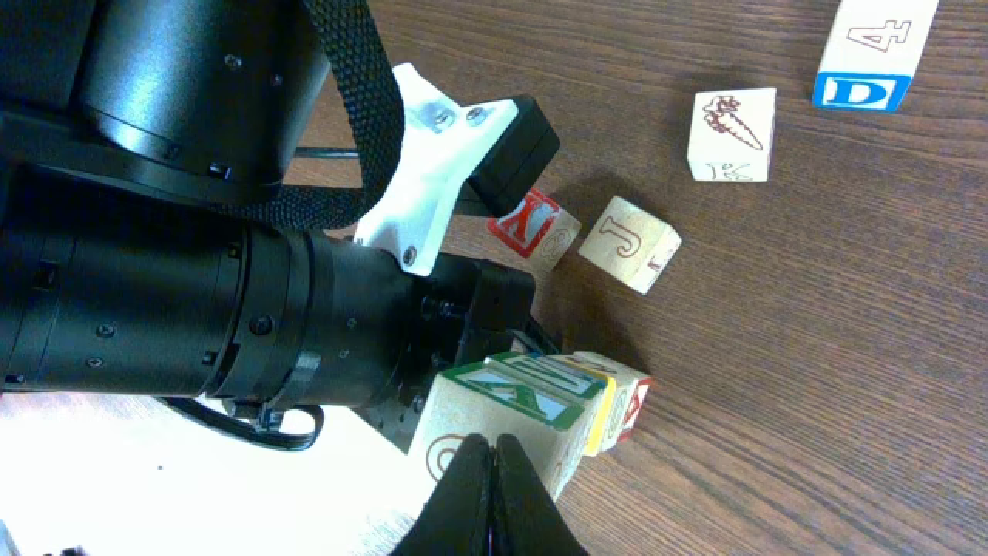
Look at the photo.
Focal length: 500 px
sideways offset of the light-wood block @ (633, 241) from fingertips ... right: 6.1 cm
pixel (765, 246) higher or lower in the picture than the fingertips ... higher
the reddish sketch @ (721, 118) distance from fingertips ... 17.7 cm
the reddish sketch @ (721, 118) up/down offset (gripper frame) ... up: 4.5 cm
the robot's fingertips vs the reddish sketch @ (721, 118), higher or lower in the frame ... lower
